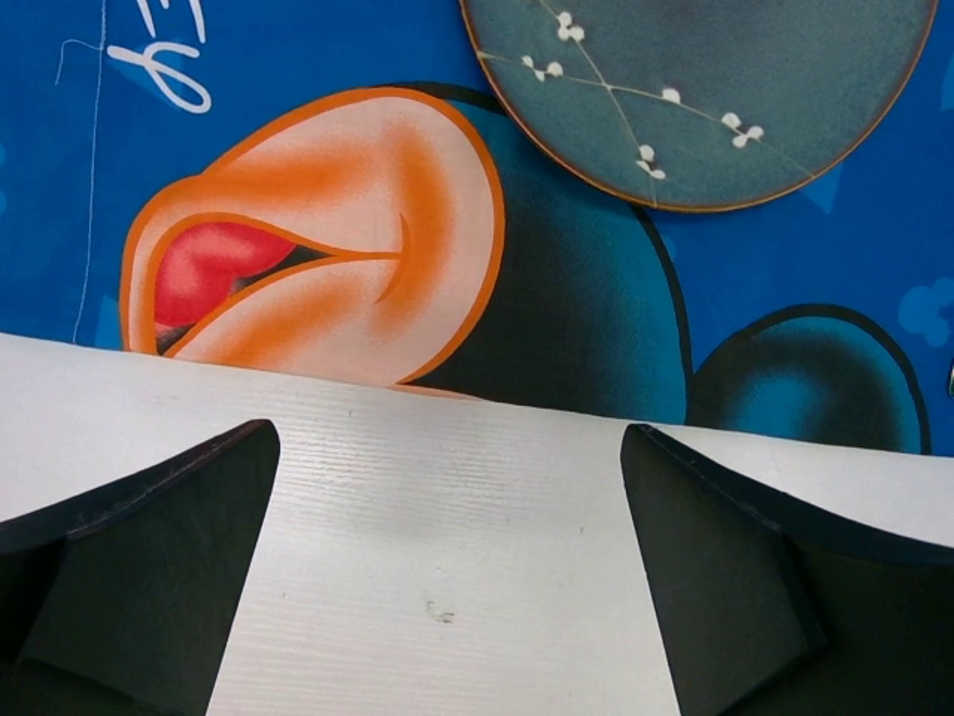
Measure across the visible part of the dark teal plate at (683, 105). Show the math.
Actual span ≈ 17.3 cm
Edge pixels: (504, 105), (890, 105)
Span in pixels = 890 - 504 = 386 px
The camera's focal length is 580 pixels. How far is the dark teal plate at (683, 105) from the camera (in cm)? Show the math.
Depth = focal length · actual span / span in pixels = 580 · 17.3 / 386 = 26.0 cm
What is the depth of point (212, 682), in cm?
11.5
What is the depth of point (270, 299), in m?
0.273
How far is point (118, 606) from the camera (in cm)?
8.3
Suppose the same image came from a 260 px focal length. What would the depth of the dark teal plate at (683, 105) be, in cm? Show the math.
Depth = focal length · actual span / span in pixels = 260 · 17.3 / 386 = 11.7 cm
